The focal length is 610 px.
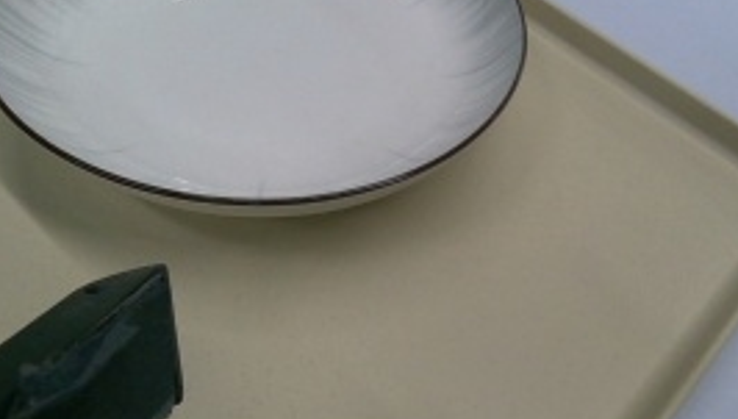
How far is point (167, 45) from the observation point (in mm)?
250

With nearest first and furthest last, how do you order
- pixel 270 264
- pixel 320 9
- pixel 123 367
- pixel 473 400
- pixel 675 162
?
pixel 123 367 → pixel 473 400 → pixel 270 264 → pixel 675 162 → pixel 320 9

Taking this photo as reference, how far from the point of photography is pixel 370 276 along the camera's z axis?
194 millimetres

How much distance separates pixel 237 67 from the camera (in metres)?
0.245

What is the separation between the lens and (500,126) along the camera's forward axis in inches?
9.34

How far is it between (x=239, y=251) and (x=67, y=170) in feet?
0.221

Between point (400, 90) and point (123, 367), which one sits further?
point (400, 90)

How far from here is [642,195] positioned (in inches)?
8.66

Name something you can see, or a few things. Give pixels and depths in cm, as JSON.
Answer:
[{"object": "plate", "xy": [251, 54], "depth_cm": 25.0}, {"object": "tray", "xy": [389, 387], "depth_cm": 17.1}]

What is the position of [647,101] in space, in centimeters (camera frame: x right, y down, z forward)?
(11.8, -4.6, 24.8)

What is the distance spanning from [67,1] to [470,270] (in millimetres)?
178

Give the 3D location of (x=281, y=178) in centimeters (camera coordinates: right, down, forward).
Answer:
(-3.0, -1.0, 21.3)

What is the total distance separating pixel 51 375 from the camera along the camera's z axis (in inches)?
2.51

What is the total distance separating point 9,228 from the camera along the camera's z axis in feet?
0.648

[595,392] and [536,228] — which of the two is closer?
[595,392]

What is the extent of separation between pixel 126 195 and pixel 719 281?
204mm

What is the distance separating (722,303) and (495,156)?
0.310 ft

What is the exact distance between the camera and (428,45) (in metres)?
0.255
